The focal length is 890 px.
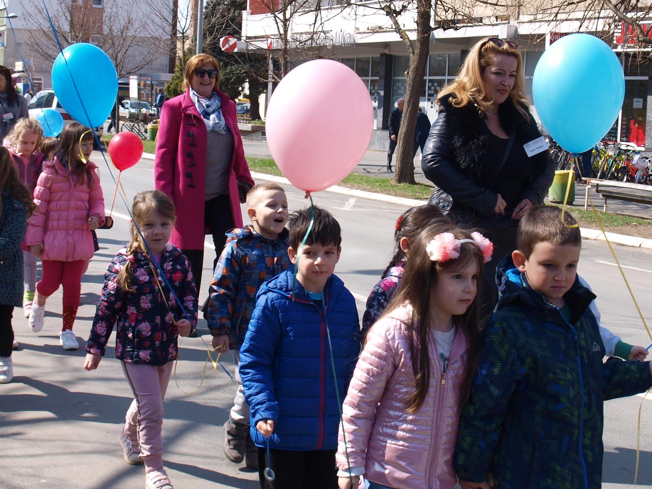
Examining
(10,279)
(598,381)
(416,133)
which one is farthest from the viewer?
(416,133)

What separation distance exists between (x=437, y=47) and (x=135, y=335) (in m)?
27.6

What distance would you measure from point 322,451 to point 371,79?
32.3 meters

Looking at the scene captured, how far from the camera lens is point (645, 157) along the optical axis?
73.5 ft

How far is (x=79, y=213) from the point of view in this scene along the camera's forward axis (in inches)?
256

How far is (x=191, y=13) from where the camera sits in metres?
33.6

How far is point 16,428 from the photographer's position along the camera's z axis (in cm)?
490

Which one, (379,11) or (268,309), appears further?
(379,11)

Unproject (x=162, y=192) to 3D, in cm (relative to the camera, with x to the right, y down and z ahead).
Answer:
(-92, -30, 505)

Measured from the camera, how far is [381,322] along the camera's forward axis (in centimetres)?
292

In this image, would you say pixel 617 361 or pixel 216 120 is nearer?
pixel 617 361

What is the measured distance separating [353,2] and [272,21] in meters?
15.9

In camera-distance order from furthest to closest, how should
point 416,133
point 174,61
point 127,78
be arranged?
1. point 174,61
2. point 127,78
3. point 416,133

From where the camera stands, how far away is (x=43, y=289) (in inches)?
259

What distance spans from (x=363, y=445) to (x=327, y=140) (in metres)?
1.26

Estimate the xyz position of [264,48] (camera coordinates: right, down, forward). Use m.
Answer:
(-2.41, -7.72, 34.73)

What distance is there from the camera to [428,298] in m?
2.88

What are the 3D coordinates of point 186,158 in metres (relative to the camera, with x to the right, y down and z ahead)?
(-0.85, -0.53, 5.46)

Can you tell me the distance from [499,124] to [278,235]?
1158 millimetres

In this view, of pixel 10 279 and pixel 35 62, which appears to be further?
pixel 35 62

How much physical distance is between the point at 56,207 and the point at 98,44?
39.1 metres

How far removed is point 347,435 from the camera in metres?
2.87

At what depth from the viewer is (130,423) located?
4425 mm
